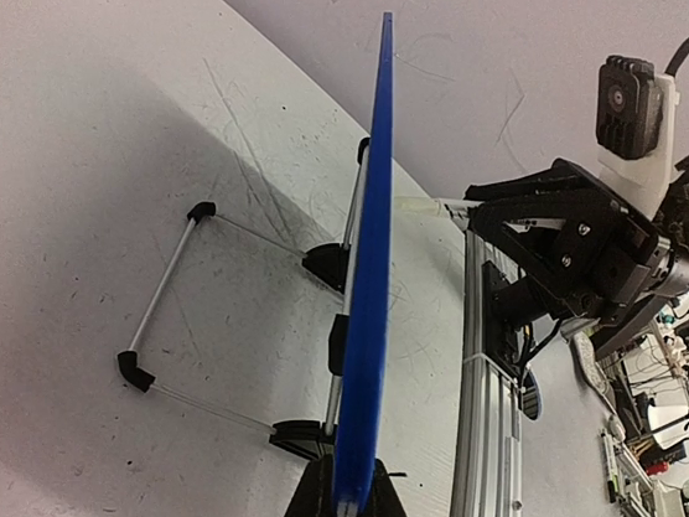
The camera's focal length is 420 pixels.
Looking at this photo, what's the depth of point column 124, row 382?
The range from the camera to point column 124, row 382 is 0.211 m.
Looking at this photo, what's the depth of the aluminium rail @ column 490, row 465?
The range from the camera to the aluminium rail @ column 490, row 465 is 0.385 m.
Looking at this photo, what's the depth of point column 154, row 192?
The range from the camera to point column 154, row 192 is 0.295 m.
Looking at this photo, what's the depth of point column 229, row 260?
The range from the camera to point column 229, row 260 is 0.316 m.
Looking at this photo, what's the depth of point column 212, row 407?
The range from the camera to point column 212, row 407 is 0.242 m.
